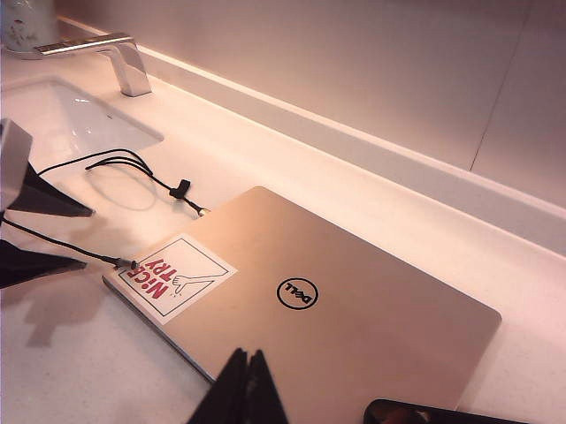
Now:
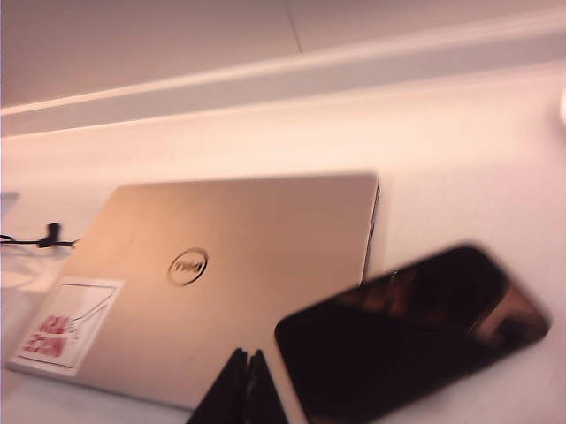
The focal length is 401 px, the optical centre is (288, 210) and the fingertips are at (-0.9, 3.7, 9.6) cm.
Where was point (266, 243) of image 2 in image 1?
[376, 317]
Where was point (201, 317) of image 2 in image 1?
[295, 345]
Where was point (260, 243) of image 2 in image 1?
[370, 313]
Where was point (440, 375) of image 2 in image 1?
out of view
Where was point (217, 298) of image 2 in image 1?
[315, 337]
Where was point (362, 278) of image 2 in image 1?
[457, 405]
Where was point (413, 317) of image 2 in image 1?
out of view
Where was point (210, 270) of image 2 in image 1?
[316, 308]
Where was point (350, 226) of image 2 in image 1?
[461, 351]
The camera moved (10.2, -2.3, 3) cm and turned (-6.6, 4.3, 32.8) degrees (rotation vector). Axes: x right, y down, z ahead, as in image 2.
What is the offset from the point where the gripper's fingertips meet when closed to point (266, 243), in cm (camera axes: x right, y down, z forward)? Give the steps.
Same point in image 1: (376, 317)
Lens distortion: small
Corrected for the turn = (376, 317) rotated by (6.6, -4.3, -32.8) degrees = (375, 216)
Shift in x = 375 - 266 = 109 px
Pixels from centre = 375 - 288 = 87 px
Depth = (focal length · move right - pixels from centre · move ahead) / shift = (401 · 10.2 - 87 · 3) / 109 = (4090.2 - 261) / 109 = 3829.2 / 109 = 35.1 cm
Right of the camera = (x - centre x) · depth / focal length = (266 - 288) · 35.1 / 401 = -1.9 cm
Down from the camera = (y - centre y) · depth / focal length = (243 - 210) · 35.1 / 401 = 2.9 cm
Offset = (right, down, depth) - fingertips = (-1.9, 2.9, 35.1) - (-0.9, 3.7, 9.6) = (-1.0, -0.8, 25.5) cm
Is that point where the fingertips would close? no
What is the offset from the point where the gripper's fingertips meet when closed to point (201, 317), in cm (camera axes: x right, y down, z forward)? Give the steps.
Same point in image 1: (295, 345)
Lens distortion: small
Corrected for the turn = (295, 345) rotated by (6.6, -4.3, -32.8) degrees = (324, 281)
Shift in x = 324 - 201 = 123 px
Pixels from centre = 324 - 288 = 36 px
Depth = (focal length · move right - pixels from centre · move ahead) / shift = (401 · 10.2 - 36 · 3) / 123 = (4090.2 - 108) / 123 = 3982.2 / 123 = 32.4 cm
Right of the camera = (x - centre x) · depth / focal length = (201 - 288) · 32.4 / 401 = -7.0 cm
Down from the camera = (y - centre y) · depth / focal length = (317 - 210) · 32.4 / 401 = 8.6 cm
Offset = (right, down, depth) - fingertips = (-7.0, 8.6, 32.4) - (-0.9, 3.7, 9.6) = (-6.1, 4.9, 22.8) cm
Is that point where the fingertips would close? no
